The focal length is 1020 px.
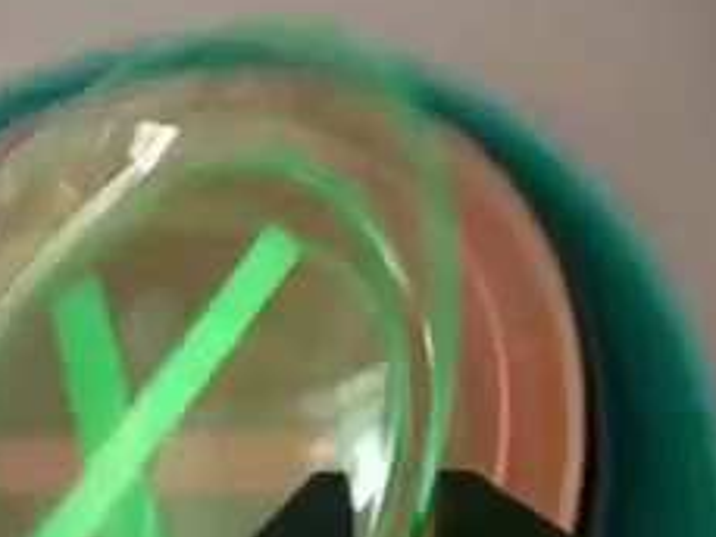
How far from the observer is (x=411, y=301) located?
0.182m

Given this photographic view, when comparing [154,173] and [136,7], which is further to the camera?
[136,7]

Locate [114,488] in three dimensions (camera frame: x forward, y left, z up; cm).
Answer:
(17.9, 4.4, -4.0)

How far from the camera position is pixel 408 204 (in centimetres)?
19.1

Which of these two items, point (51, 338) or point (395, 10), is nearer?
point (51, 338)

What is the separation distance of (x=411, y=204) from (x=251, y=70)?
55 millimetres

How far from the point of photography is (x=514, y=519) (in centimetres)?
9.0

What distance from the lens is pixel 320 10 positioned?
11.55 inches

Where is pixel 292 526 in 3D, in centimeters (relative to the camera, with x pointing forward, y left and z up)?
(8.6, 0.6, -2.2)

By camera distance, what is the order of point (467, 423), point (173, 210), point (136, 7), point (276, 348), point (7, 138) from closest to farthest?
point (467, 423)
point (276, 348)
point (173, 210)
point (7, 138)
point (136, 7)

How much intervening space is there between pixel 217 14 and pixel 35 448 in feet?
0.538

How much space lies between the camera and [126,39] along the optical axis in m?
0.314

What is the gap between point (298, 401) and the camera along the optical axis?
0.179 metres

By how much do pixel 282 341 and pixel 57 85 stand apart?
0.097m

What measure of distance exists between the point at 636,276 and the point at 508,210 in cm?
2.5

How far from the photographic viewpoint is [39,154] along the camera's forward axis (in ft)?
0.723

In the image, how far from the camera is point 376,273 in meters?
0.187
